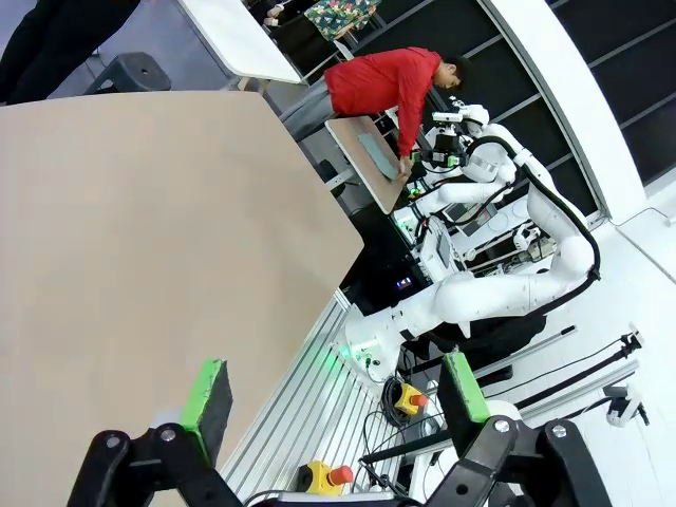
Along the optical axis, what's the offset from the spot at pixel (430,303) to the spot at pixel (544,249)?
Depth difference is 1.80 metres.

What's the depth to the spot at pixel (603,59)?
About 3.34 metres.

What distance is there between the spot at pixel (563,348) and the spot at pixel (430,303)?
Looks like 2.82 metres.

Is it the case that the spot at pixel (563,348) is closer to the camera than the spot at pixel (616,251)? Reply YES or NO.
YES

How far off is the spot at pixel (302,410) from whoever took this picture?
The camera is 0.82 metres from the spot at pixel (302,410).

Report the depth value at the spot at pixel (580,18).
The depth is 3.23 metres.

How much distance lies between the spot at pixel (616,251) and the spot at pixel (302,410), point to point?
Roughly 4.33 metres.

